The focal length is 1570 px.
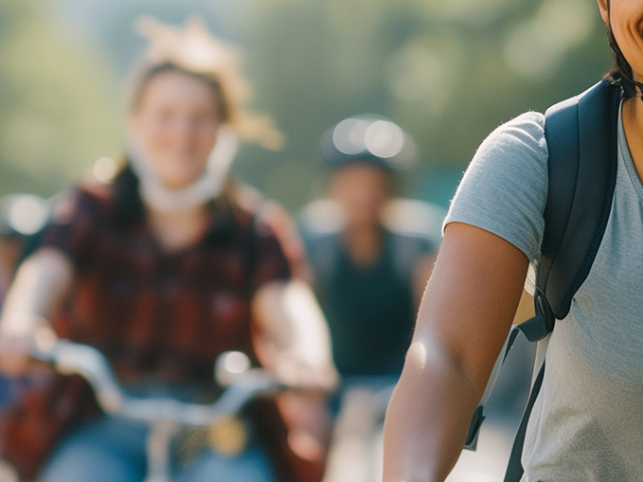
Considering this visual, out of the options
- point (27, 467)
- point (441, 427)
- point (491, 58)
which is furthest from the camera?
point (491, 58)

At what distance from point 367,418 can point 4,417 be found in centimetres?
241

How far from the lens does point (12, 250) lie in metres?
9.27

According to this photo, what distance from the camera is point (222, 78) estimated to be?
17.0 ft

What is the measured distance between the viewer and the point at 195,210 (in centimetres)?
505

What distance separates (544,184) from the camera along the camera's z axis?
8.66 ft

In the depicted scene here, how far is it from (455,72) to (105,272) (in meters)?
26.9

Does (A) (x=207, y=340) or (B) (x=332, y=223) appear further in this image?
(B) (x=332, y=223)

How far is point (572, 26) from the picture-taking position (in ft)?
77.3

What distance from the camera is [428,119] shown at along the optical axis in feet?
108

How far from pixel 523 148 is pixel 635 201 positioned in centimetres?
21

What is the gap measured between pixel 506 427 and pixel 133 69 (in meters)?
12.9

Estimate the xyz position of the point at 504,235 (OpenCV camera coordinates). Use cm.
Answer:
(30, -1, 258)

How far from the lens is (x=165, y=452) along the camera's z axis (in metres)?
4.67

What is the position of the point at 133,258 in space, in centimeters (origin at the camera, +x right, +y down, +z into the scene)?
(-58, 5, 498)

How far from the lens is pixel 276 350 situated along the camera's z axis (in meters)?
5.27

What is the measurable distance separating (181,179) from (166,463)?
36.0 inches

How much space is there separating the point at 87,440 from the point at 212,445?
368 mm

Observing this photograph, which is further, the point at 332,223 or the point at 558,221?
the point at 332,223

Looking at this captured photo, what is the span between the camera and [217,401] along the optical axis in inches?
186

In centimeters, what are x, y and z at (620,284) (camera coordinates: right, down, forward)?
(50, 7, 257)

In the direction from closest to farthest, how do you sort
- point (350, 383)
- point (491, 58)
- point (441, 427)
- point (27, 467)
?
1. point (441, 427)
2. point (27, 467)
3. point (350, 383)
4. point (491, 58)

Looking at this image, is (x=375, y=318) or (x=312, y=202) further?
(x=312, y=202)
